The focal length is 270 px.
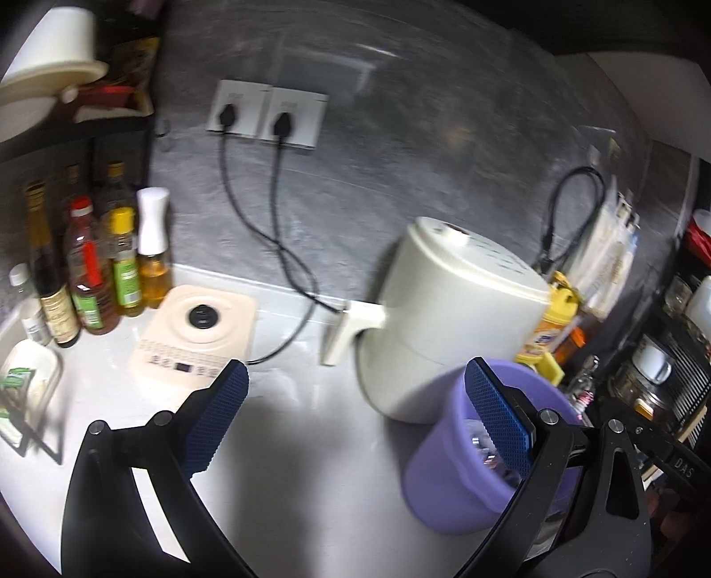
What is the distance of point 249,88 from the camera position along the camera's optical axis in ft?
1.01

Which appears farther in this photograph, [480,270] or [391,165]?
[391,165]

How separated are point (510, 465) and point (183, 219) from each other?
52.1 centimetres

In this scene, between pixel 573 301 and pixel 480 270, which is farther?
pixel 573 301

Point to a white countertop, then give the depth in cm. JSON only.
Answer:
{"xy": [289, 445], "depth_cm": 29.1}

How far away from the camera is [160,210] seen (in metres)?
0.33

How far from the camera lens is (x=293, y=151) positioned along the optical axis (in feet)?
1.23

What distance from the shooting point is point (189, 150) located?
346 mm

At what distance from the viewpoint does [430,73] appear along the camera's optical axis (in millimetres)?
321

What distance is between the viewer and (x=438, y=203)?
44.0 cm

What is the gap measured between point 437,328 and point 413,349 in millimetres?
43

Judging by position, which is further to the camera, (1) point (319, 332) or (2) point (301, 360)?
(1) point (319, 332)

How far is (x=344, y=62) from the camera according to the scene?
1.008ft

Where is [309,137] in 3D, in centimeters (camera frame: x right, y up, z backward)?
(-6.6, 21.8, -35.7)

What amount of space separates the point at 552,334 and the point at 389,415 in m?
0.46

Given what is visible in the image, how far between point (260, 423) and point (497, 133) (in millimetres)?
579

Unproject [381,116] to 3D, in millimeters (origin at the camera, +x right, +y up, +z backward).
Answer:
(41, 257, -358)

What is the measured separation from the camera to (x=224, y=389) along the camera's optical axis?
86mm
